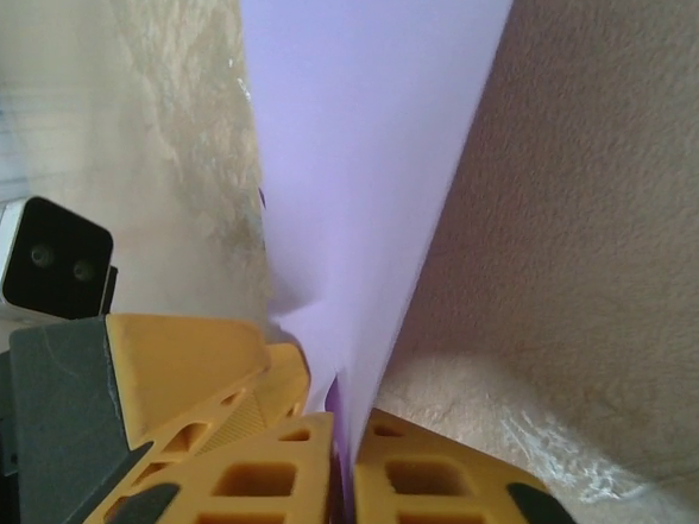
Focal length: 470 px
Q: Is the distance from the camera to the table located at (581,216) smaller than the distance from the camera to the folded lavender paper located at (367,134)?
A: yes
